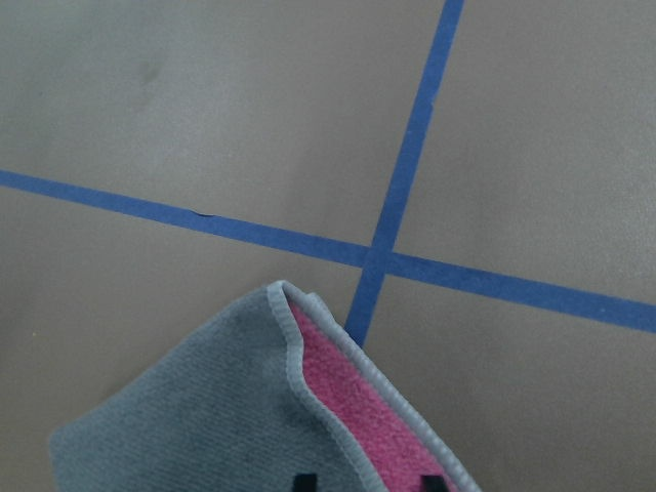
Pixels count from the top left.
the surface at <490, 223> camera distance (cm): 19.5
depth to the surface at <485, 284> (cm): 18.5
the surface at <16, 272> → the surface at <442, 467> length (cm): 24.1
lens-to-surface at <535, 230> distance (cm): 18.8
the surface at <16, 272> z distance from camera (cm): 26.1
